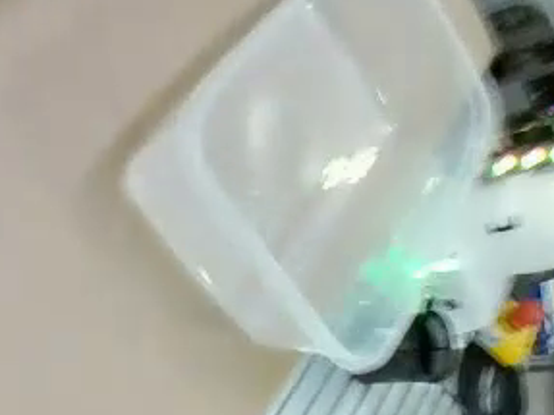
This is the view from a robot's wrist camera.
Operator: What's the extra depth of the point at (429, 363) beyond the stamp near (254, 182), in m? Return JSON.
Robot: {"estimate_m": null}
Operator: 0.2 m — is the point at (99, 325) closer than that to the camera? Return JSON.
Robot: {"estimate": false}
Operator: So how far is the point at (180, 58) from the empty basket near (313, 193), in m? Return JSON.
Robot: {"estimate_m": 0.157}
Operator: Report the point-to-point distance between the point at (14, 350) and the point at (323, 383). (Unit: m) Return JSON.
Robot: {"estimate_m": 0.437}
